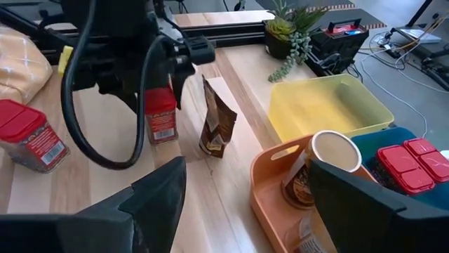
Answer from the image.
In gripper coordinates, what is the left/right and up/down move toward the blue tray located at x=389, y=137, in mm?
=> Right 250 mm, down 87 mm
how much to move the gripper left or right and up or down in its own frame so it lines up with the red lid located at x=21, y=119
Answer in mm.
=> Left 255 mm, down 29 mm
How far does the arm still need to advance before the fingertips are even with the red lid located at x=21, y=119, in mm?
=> 157 mm
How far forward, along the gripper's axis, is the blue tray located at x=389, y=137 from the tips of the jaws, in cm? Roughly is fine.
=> 24 cm
